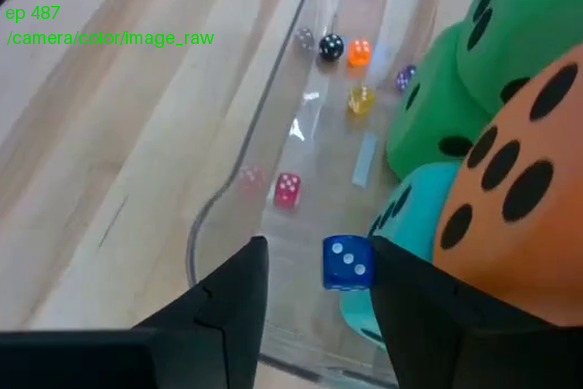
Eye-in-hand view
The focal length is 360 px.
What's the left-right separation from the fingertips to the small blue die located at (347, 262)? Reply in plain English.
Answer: The left-right offset of the small blue die located at (347, 262) with respect to the end effector is 5mm to the right.
